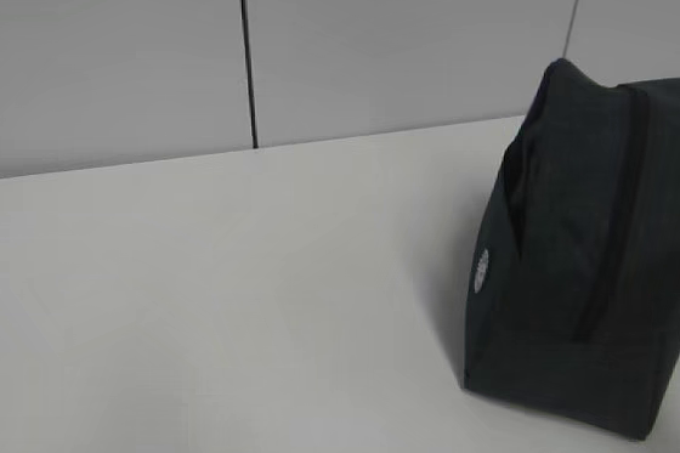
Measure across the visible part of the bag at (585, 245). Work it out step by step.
True span ≈ 20.7 cm
Edges: (557, 413), (613, 88)
Span in pixels = sqrt((613 - 557)^2 + (413 - 88)^2) = 330 px
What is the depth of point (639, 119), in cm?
31.8
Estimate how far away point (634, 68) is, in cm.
74.6
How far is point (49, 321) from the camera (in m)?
0.51
